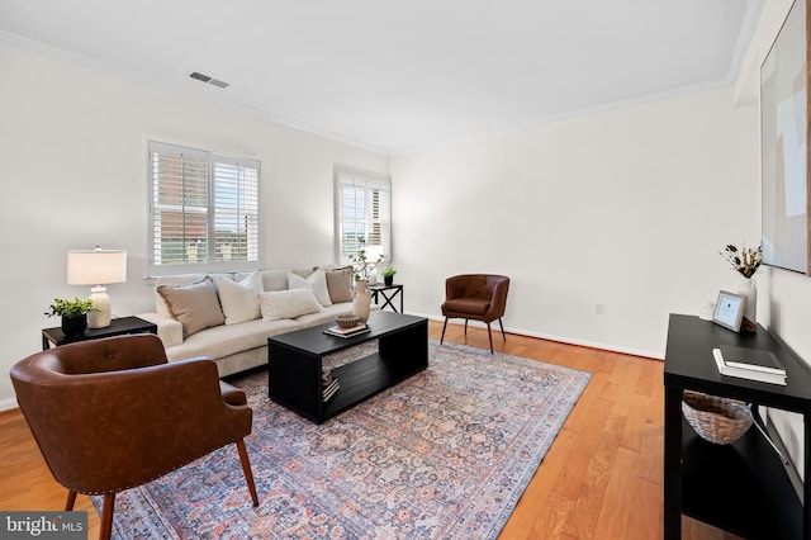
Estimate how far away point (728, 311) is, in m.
2.012
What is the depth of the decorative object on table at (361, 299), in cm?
306.2
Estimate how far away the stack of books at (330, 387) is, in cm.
264.1
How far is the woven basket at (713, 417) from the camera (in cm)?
170.8
